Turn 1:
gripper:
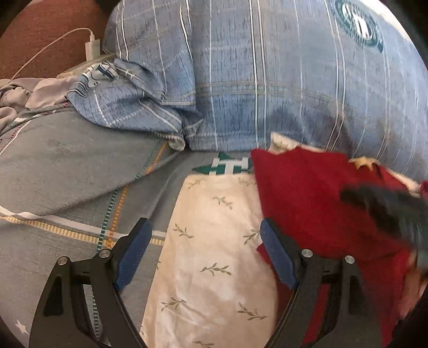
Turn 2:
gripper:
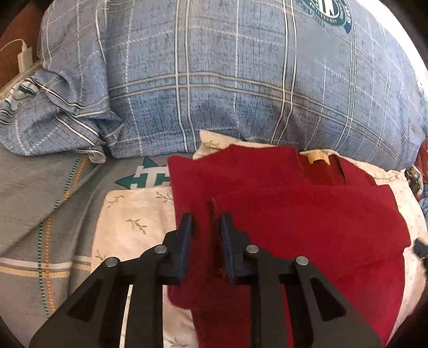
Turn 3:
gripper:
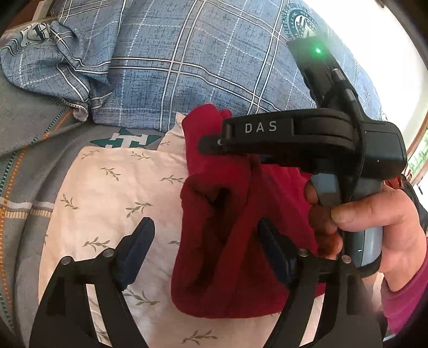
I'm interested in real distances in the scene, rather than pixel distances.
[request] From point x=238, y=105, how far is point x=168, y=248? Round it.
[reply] About 24 cm
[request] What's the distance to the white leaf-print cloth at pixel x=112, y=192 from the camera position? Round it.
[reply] About 14 cm
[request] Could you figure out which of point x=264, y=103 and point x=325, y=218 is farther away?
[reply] Point x=264, y=103
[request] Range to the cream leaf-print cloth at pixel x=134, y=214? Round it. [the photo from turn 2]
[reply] About 16 cm
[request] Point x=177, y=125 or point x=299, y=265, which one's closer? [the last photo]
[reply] Point x=299, y=265
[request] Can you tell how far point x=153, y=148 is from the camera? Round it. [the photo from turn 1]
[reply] About 22 cm
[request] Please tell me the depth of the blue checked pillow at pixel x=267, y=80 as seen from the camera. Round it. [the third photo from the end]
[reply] About 21 cm
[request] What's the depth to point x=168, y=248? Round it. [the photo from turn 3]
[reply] About 12 cm
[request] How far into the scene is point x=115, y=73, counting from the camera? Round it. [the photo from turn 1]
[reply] About 20 cm
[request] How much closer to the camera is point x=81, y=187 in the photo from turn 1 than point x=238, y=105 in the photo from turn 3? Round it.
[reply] 13 cm
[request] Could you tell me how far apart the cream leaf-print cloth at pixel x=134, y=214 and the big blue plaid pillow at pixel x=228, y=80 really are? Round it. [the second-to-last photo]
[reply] About 20 cm
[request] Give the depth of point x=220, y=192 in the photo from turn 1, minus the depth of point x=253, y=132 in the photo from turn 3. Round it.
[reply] 11 cm
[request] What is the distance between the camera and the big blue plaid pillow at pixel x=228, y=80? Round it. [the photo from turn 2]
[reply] About 18 cm
